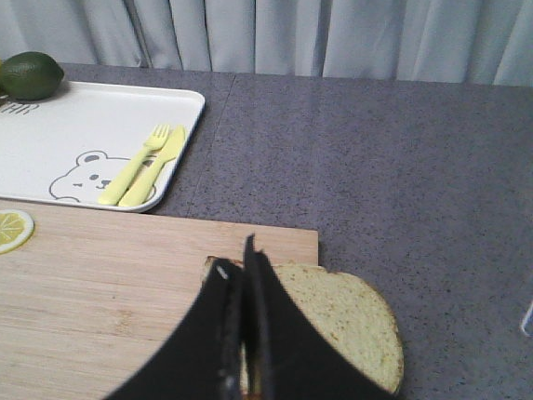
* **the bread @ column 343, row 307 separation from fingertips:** 0.24m.
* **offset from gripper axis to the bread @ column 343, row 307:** Right by 0.08m; down by 0.14m.
